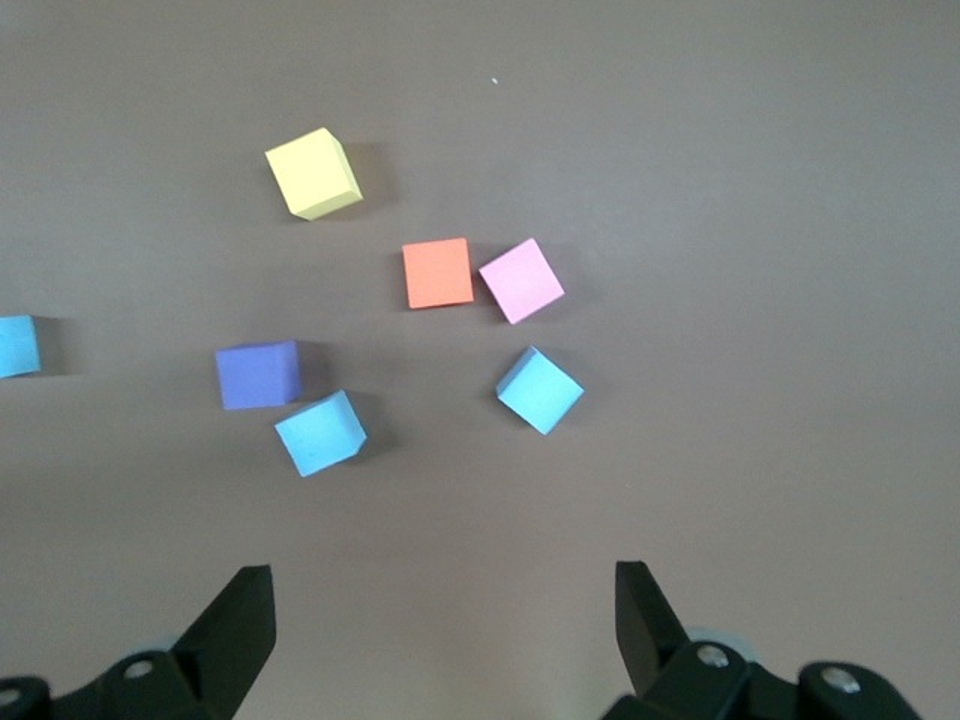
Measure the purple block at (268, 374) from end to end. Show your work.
Real size ≈ 7.4 cm
Opposite edges: (220, 379), (299, 371)
Size in the image = √((299 − 220)² + (379 − 371)²) = 79 px
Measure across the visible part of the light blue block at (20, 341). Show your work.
Real size ≈ 6.0 cm
Opposite edges: (20, 315), (20, 374)
Size in the image = 374 − 315 = 59 px
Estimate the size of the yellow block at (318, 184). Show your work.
Real size ≈ 7.1 cm
Opposite edges: (298, 139), (330, 212)
Size in the image = √((330 − 298)² + (212 − 139)²) = 80 px
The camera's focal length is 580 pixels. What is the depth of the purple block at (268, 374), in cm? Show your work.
Distance = focal length × real size ÷ size in the image = 580 × 7.4 ÷ 79 = 54.3 cm
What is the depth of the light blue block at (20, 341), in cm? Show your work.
Distance = focal length × real size ÷ size in the image = 580 × 6.0 ÷ 59 = 59.0 cm
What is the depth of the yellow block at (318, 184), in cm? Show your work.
Distance = focal length × real size ÷ size in the image = 580 × 7.1 ÷ 80 = 51.5 cm
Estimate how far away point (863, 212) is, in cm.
60.2
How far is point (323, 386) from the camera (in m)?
0.628
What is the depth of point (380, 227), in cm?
60.3
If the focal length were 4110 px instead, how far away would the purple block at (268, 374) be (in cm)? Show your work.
Distance = focal length × real size ÷ size in the image = 4110 × 7.4 ÷ 79 = 385.0 cm
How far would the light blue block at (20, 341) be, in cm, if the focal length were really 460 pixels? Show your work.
Distance = focal length × real size ÷ size in the image = 460 × 6.0 ÷ 59 = 46.8 cm
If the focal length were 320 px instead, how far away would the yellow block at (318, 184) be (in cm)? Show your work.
Distance = focal length × real size ÷ size in the image = 320 × 7.1 ÷ 80 = 28.4 cm
